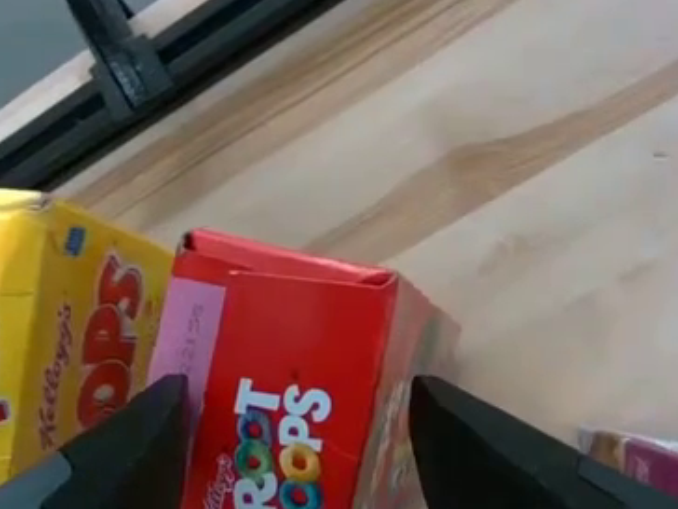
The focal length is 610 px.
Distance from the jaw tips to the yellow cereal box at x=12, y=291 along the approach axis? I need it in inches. approximately 0.5 inches
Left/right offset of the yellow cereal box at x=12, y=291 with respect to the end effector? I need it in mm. left by 57 millimeters
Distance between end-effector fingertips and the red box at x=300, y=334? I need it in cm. approximately 1.7 centimeters
